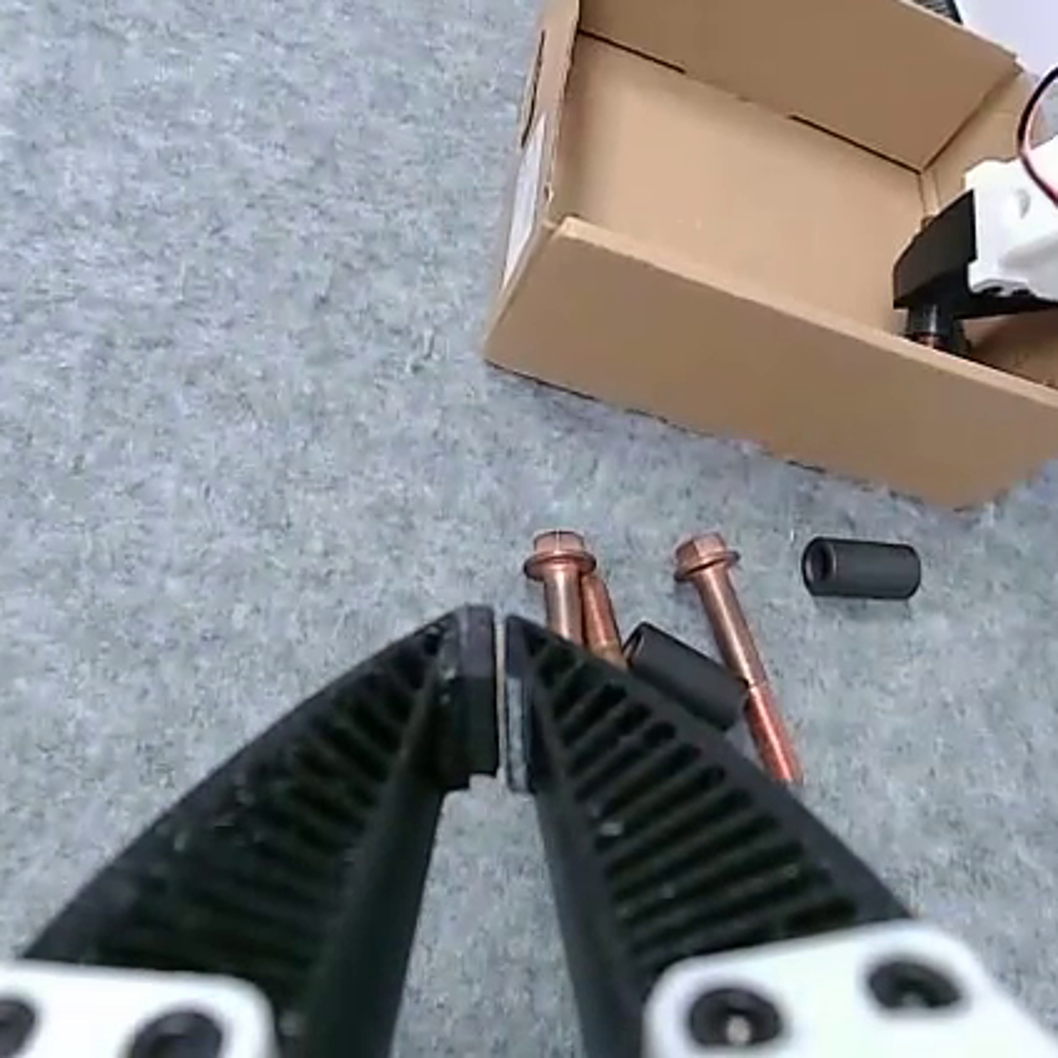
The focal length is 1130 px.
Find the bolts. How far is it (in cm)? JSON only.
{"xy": [737, 650], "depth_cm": 32.2}
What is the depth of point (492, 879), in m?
0.282
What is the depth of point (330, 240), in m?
0.378
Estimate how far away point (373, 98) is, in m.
0.419
